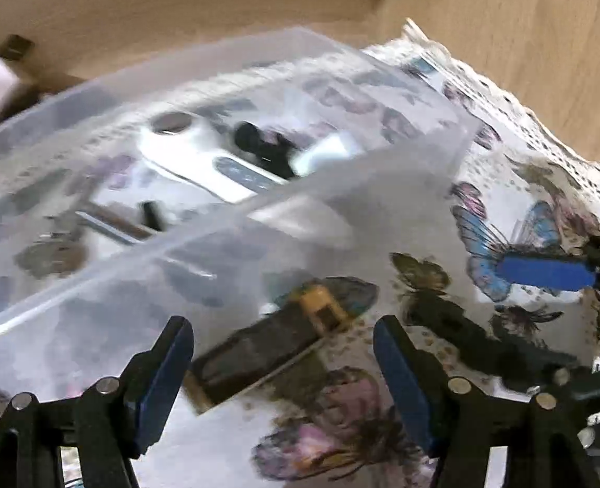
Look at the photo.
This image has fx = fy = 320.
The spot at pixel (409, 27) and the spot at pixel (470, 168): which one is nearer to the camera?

The spot at pixel (470, 168).

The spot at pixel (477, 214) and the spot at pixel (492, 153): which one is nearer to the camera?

The spot at pixel (477, 214).

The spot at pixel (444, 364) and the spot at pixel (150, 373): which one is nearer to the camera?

The spot at pixel (150, 373).

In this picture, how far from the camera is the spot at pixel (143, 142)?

7 inches.

